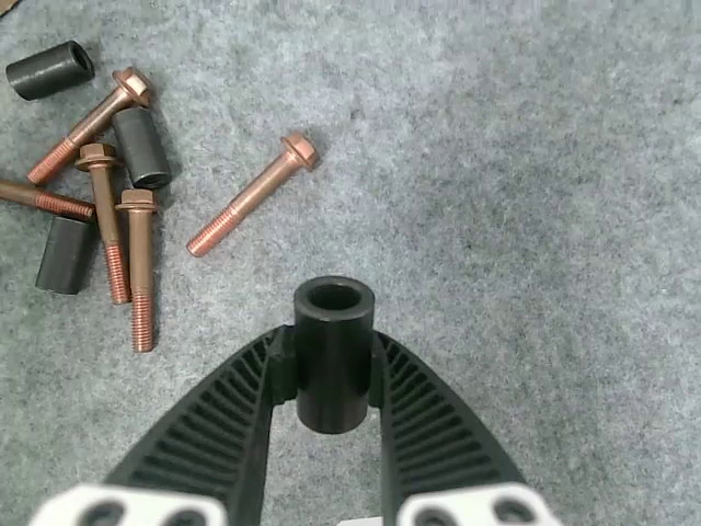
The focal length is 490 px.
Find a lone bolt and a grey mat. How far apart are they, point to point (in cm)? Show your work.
Lone bolt: pixel (251, 196), depth: about 22.5 cm
Grey mat: pixel (525, 164), depth: about 22.6 cm
Gap in the image plane: about 12.6 cm
Depth gap = 22.6 - 22.5 = 0.1 cm
Straight-line distance = sqrt(gap in the image plane^2 + depth gap^2) = sqrt(12.6^2 + 0.1^2) = 12.6 cm
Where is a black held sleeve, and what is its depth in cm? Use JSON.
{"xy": [334, 333], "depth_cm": 11.6}
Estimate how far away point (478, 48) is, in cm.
23.2
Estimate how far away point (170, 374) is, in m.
0.232
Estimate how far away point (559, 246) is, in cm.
22.2
